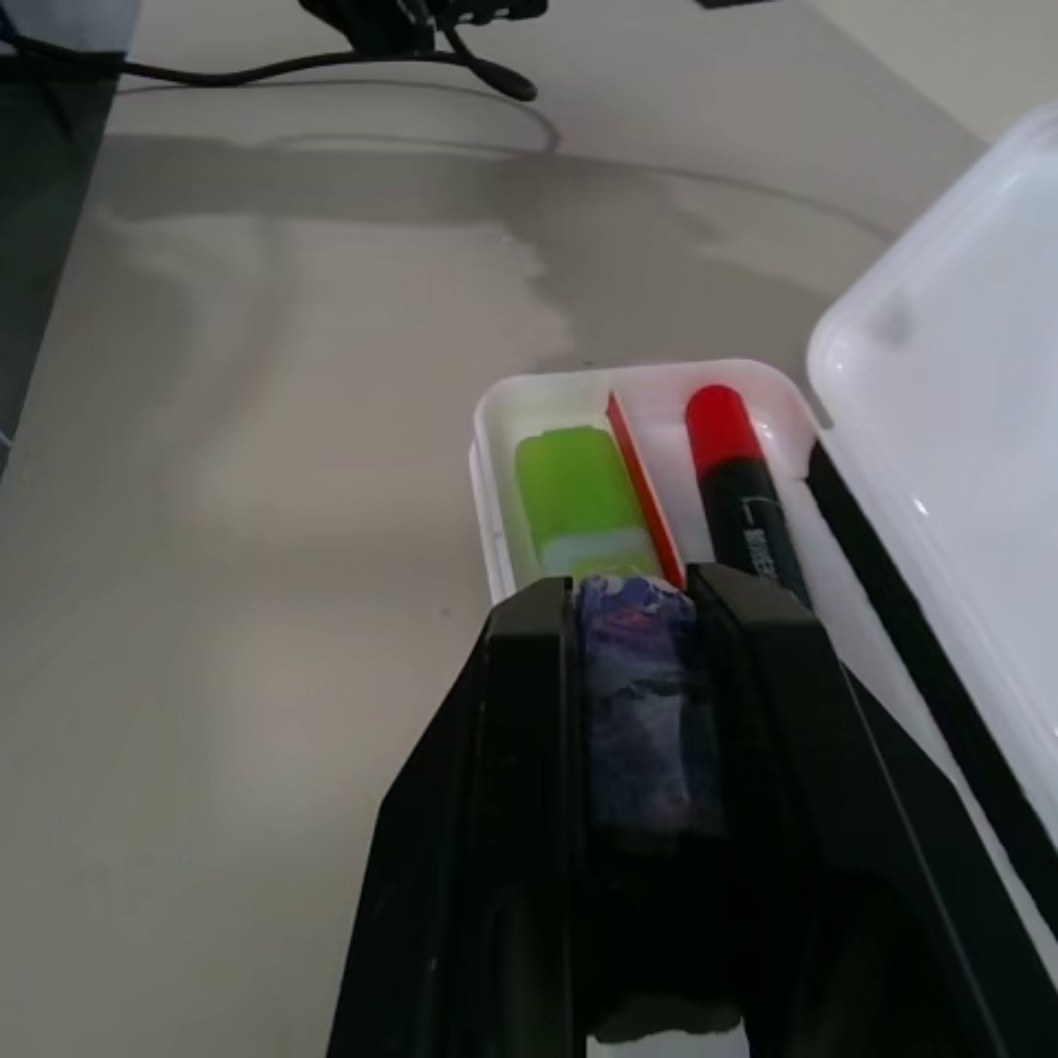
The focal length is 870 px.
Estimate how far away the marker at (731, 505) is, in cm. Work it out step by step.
Actual size: about 1.6 cm
Opposite edges: (706, 513), (773, 492)
Apparent size = sqrt((773 - 706)^2 + (513 - 492)^2) = 70 px
Depth = focal length * actual size / apparent size = 870 * 1.6 / 70 = 19.9 cm
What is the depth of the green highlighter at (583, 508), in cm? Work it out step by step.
Actual size: about 2.5 cm
Opposite edges: (530, 523), (632, 495)
Apparent size = sqrt((632 - 530)^2 + (523 - 495)^2) = 106 px
Depth = focal length * actual size / apparent size = 870 * 2.5 / 106 = 20.5 cm
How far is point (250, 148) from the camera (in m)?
0.350
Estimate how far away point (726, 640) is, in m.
0.074
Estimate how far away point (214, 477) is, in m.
0.226
